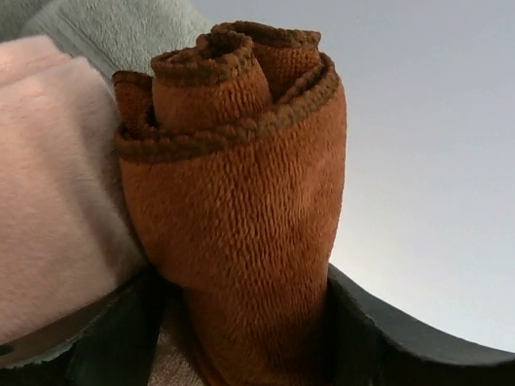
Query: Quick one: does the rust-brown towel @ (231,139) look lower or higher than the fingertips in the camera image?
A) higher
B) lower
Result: A) higher
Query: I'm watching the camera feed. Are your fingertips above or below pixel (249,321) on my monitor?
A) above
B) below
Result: A) above
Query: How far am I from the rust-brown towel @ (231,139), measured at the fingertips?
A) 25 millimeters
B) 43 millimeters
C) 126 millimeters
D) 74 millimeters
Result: D) 74 millimeters
